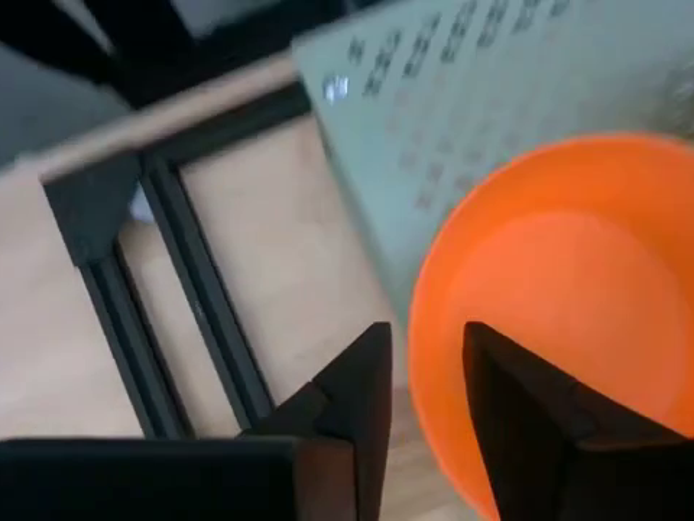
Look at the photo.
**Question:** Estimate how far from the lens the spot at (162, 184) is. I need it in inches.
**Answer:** 12.3 in

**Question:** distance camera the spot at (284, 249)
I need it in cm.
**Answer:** 31.3 cm

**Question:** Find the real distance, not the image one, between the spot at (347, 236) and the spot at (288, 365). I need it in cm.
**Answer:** 9.2 cm

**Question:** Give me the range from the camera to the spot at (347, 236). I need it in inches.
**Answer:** 12.2 in

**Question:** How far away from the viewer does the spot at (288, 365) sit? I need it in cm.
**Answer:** 30.6 cm

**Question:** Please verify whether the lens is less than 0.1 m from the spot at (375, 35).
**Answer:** No

